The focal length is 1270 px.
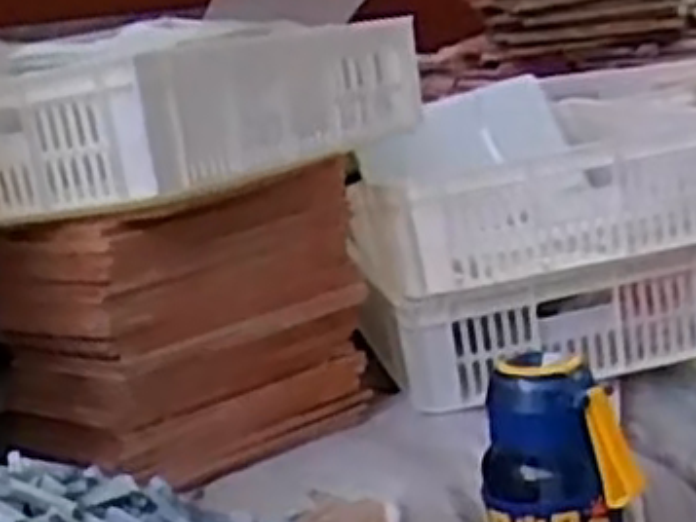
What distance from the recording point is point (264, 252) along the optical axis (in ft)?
4.481

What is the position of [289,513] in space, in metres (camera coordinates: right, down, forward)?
(-0.057, 0.246, 1.221)

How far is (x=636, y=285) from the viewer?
1510mm

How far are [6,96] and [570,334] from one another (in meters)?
0.738

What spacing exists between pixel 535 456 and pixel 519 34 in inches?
76.73

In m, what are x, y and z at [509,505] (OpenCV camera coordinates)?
(0.098, 0.148, 0.768)

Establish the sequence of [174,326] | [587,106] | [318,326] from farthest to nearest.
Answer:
[587,106] → [318,326] → [174,326]

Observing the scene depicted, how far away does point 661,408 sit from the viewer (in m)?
1.537

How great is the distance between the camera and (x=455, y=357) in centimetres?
151.6

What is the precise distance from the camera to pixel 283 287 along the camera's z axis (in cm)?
140.9

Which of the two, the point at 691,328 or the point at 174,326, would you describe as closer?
the point at 174,326

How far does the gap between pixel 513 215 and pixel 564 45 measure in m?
0.849

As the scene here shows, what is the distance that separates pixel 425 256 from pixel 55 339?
545mm

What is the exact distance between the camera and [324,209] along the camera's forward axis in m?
1.447

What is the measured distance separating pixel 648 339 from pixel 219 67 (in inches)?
24.71

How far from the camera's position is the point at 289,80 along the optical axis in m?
1.443

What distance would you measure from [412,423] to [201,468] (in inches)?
10.88

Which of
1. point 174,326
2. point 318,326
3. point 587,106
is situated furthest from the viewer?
point 587,106

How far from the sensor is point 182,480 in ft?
4.284

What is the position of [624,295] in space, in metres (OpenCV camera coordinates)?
(0.325, 0.041, 1.514)

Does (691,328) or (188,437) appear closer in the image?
(188,437)

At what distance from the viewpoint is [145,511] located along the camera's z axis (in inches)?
33.00

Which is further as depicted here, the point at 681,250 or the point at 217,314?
the point at 681,250
